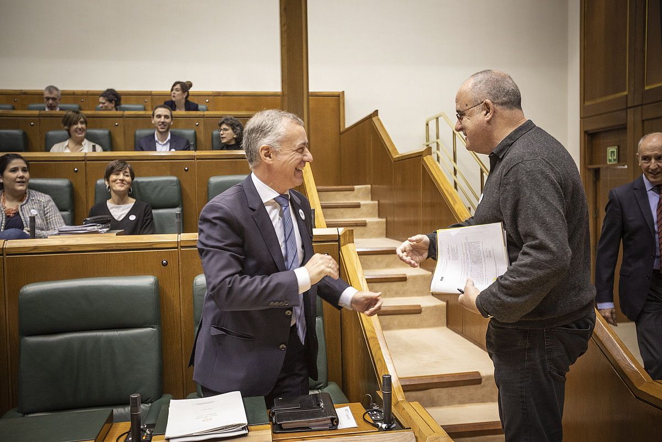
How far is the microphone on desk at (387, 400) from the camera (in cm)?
115.3
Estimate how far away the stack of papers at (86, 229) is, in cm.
249.8
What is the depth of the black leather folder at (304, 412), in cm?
117.0
